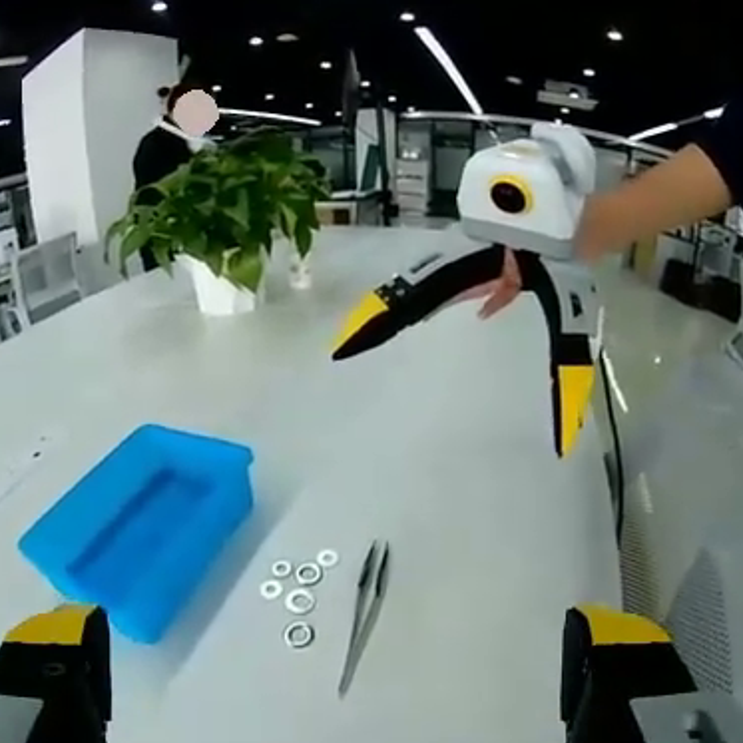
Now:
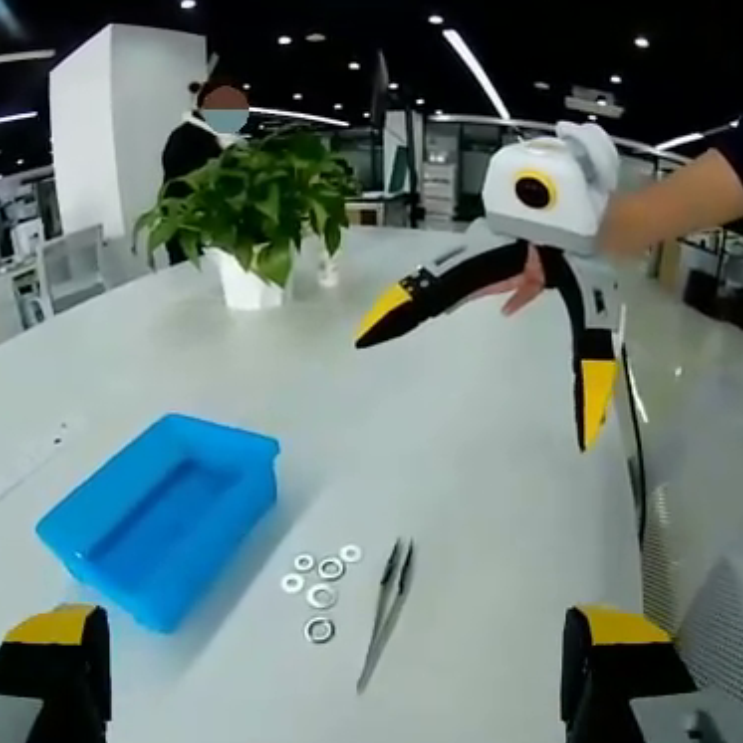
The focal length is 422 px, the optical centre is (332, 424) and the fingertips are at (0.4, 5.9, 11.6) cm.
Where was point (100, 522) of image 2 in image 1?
[81, 535]
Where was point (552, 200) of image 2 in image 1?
[528, 204]
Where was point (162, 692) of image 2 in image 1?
[151, 700]
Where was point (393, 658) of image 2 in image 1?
[373, 661]
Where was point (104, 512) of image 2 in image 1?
[85, 525]
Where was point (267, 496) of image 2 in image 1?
[244, 504]
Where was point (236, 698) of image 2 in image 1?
[222, 703]
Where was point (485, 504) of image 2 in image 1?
[461, 508]
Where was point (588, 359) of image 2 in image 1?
[565, 365]
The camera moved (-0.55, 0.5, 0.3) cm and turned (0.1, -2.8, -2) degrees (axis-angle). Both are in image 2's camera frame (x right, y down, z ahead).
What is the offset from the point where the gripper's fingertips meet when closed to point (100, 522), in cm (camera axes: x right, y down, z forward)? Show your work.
Same point in image 1: (81, 535)
Lens distortion: too large to triangulate
Estimated depth: about 29.6 cm
Right of the camera: about -18.7 cm
Down from the camera: about 7.9 cm
Offset = (right, down, depth) - fingertips = (-18.7, 7.9, 29.6) - (0.4, 5.9, 11.6) = (-19.1, 2.0, 18.0) cm
Between the fingers? no
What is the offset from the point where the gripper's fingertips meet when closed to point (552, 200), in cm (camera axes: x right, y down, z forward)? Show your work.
Same point in image 1: (528, 204)
Lens distortion: too large to triangulate
Estimated depth: about 19.2 cm
Right of the camera: about 12.6 cm
Down from the camera: about -12.8 cm
Offset = (right, down, depth) - fingertips = (12.6, -12.8, 19.2) - (0.4, 5.9, 11.6) = (12.2, -18.7, 7.6) cm
Between the fingers? no
